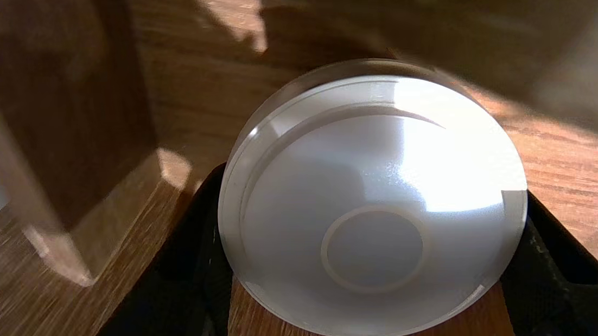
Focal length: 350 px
Of pixel 153,129 and pixel 563,60, the lower depth value goes to pixel 563,60.
The z-distance from the camera to pixel 6,303 is 12.1 cm.
The distance between the lens and pixel 182,64 is 14.9 cm.
The camera sees pixel 27,304 at a depth of 12.5 cm.
The straight-line distance between pixel 4,258 and pixel 453,5 is 18.0 cm.
Measured from the camera, pixel 453,5 is 11.8 cm away.
